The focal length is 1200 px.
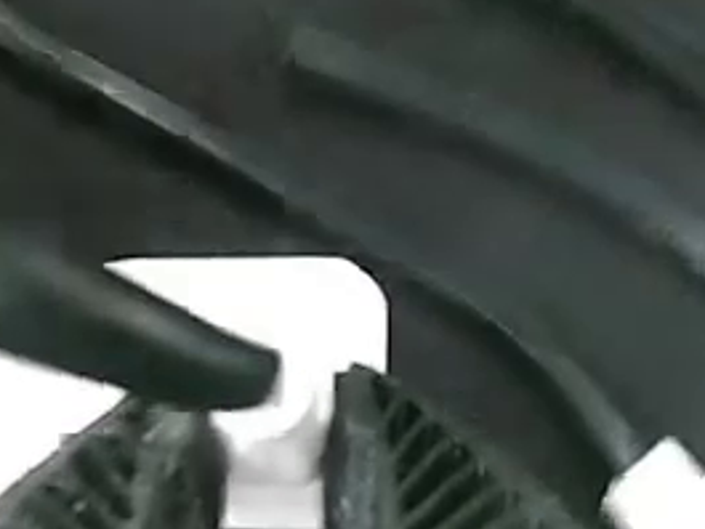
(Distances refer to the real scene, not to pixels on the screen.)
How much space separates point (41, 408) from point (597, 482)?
8.2 centimetres

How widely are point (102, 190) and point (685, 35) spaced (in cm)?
9.5

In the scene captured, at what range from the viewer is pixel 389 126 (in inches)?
7.50

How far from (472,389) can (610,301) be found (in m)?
0.025

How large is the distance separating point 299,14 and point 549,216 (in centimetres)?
5.1

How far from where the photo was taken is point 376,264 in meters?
0.188

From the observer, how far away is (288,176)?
0.190 metres

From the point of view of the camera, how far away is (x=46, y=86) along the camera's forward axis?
0.192 metres

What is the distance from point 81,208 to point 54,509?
9.0 cm

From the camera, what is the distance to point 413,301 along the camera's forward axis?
0.187 meters

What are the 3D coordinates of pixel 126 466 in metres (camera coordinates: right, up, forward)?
(-0.021, -0.019, 0.115)

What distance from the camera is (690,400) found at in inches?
7.31

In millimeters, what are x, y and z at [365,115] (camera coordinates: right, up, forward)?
(2, 24, 191)

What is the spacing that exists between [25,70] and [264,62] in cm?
3.8

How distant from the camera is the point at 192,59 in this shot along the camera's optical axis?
19.2cm

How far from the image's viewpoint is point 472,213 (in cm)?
18.9

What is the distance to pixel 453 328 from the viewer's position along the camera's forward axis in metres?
0.187

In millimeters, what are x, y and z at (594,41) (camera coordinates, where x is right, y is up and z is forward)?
(38, 35, 192)

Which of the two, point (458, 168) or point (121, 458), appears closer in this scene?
point (121, 458)
